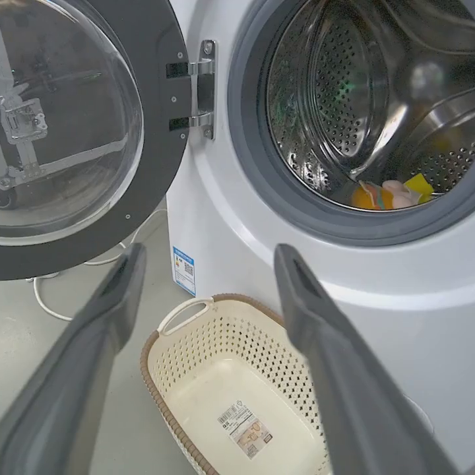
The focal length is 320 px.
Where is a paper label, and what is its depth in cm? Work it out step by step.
Pixel: (247, 431)
Endpoints: (233, 439), (257, 418)
Size in pixels = √((257 − 233)² + (439 − 418)²) = 32 px
Real size ≈ 5.4 cm
Depth = focal length × real size ÷ size in pixels = 320 × 5.4 ÷ 32 = 54.0 cm
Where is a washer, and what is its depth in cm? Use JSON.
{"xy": [168, 94], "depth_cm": 45.7}
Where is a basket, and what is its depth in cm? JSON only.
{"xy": [224, 368], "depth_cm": 63.8}
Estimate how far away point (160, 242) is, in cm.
99.4
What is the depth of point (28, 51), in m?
0.325
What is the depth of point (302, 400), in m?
0.548
